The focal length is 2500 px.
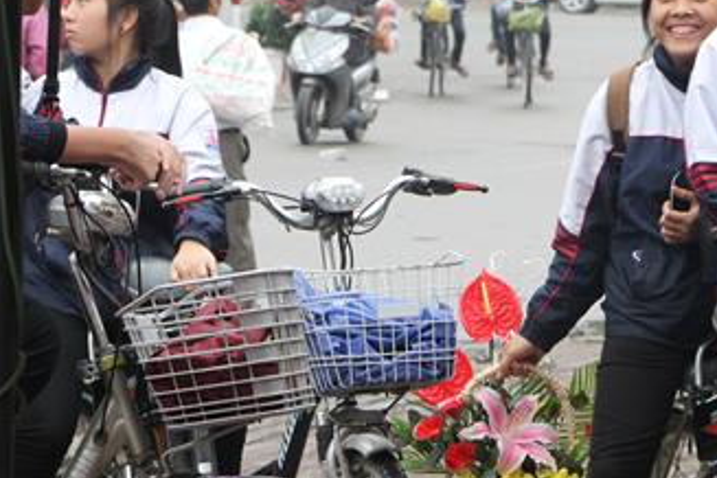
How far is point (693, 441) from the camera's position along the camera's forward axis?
5.46 m

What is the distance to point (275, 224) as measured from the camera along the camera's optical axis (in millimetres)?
15521

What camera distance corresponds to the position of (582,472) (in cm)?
603

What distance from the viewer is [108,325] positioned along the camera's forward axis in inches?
205

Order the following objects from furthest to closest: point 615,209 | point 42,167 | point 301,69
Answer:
point 301,69 → point 615,209 → point 42,167

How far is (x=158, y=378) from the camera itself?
4759mm

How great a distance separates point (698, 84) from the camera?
505cm

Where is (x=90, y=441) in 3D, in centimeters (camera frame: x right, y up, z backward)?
(-54, -41, -501)

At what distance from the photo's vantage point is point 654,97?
528 cm

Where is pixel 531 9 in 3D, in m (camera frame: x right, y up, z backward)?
(2.02, 2.67, -29.08)

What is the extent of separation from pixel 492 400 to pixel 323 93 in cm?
1637

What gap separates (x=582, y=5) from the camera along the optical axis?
47.7 m

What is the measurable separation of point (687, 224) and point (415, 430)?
122cm

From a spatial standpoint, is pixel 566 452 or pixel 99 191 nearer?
pixel 99 191

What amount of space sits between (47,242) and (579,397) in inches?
65.7

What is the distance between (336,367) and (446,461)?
96 centimetres

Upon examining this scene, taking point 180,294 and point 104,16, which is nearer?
point 180,294

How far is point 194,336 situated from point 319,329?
0.36 metres

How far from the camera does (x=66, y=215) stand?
4924 mm

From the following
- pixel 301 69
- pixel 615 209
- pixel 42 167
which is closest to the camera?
pixel 42 167

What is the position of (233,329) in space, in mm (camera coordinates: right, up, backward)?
(-234, -170, -4675)

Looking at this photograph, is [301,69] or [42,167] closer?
[42,167]

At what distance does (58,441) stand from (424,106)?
22.6m
